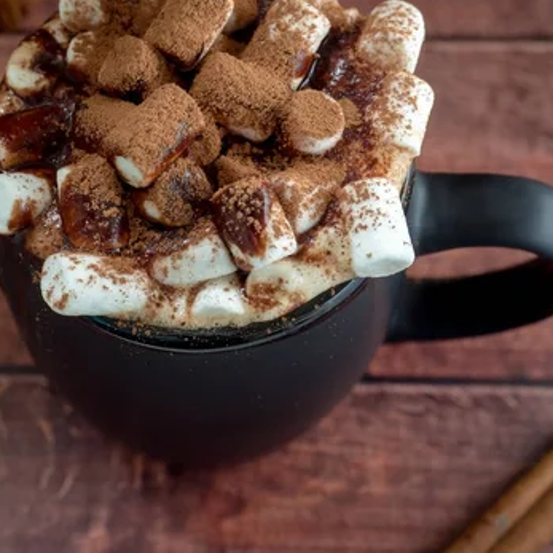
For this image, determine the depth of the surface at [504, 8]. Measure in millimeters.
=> The camera is 479 millimeters from the surface at [504, 8].
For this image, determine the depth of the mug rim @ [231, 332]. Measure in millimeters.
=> The camera is 323 millimeters from the mug rim @ [231, 332].
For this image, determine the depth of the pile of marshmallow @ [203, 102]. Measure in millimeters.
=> The camera is 326 millimeters from the pile of marshmallow @ [203, 102].
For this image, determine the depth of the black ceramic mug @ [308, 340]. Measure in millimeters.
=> The camera is 335 millimeters from the black ceramic mug @ [308, 340].
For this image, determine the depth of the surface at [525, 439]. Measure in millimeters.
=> The camera is 423 millimeters from the surface at [525, 439].
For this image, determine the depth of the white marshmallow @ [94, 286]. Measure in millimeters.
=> The camera is 315 millimeters from the white marshmallow @ [94, 286].
